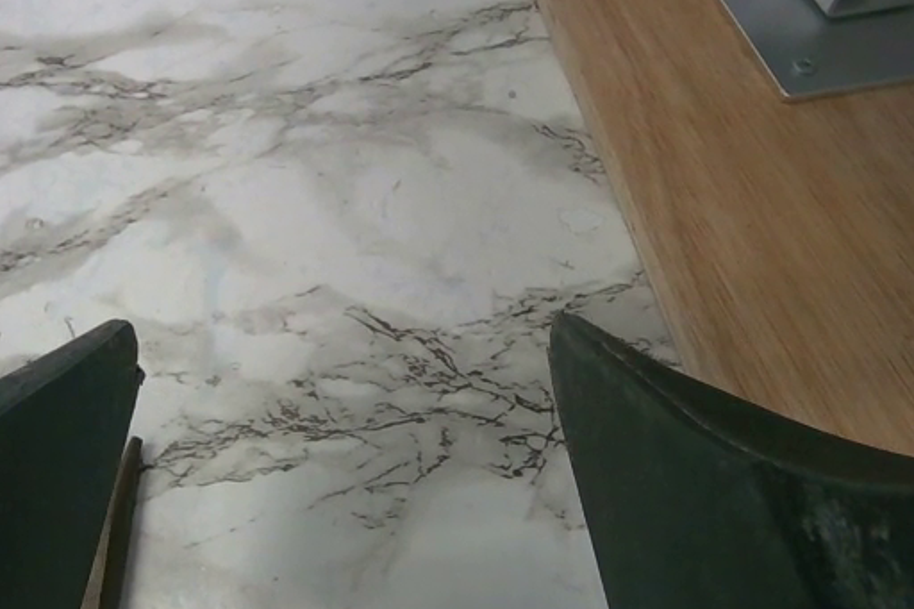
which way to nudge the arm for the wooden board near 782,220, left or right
right
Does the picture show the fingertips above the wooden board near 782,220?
no
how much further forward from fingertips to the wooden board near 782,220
approx. 6.7 cm
